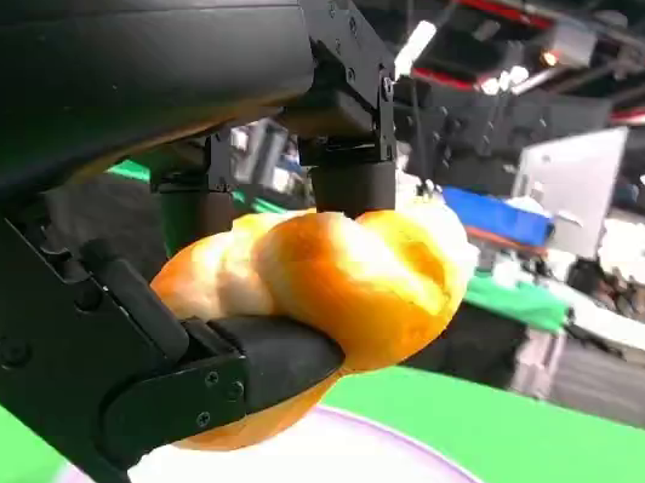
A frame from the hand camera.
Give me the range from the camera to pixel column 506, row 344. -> 92.8 cm
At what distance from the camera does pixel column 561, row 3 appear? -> 384.7 cm
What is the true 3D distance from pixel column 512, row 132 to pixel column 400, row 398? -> 203.2 cm
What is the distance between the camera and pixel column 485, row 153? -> 220.8 cm
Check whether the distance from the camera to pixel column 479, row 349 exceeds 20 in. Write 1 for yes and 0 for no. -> 1
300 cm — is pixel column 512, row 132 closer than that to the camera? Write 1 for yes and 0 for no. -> 1
